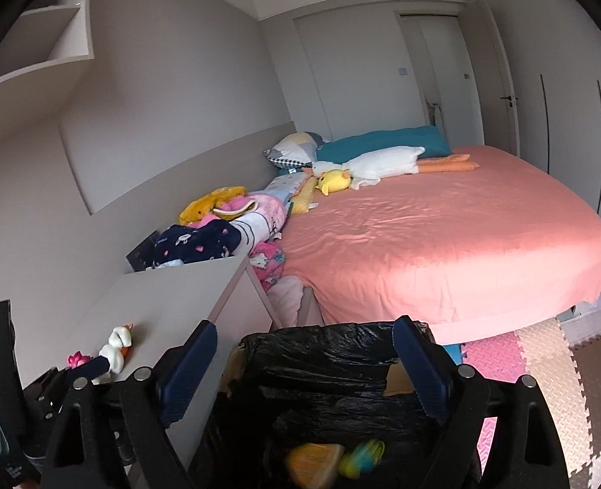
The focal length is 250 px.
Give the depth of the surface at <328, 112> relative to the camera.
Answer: 256.0 centimeters
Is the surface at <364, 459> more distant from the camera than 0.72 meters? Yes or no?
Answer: no
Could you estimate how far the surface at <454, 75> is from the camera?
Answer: 264.7 centimeters
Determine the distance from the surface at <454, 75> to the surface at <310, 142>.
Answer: 307.1 centimeters
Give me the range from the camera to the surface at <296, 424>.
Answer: 38.8 centimeters
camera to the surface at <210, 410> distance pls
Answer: 29.1 centimeters
